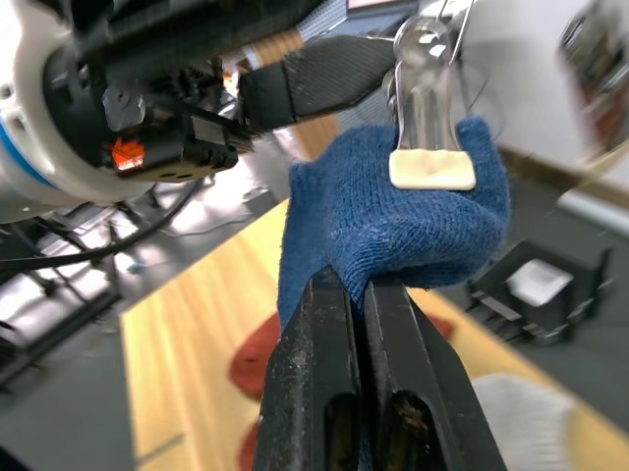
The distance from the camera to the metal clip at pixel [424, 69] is 11 cm.
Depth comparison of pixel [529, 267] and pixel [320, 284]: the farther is pixel [529, 267].
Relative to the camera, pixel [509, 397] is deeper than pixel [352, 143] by 15 cm.
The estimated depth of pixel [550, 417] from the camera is 24 cm.
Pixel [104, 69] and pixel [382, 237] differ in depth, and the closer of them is pixel [382, 237].
